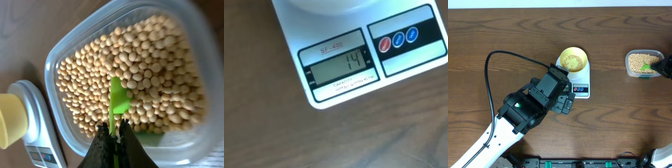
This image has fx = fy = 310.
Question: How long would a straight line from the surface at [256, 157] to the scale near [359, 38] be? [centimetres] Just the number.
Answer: 16.0

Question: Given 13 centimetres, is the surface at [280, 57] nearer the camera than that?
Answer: No

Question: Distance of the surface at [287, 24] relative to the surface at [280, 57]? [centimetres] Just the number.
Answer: 3.9

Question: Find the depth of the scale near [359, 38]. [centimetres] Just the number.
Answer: 30.3

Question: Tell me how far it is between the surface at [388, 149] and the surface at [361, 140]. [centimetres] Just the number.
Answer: 2.9

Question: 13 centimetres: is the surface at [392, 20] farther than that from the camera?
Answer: Yes

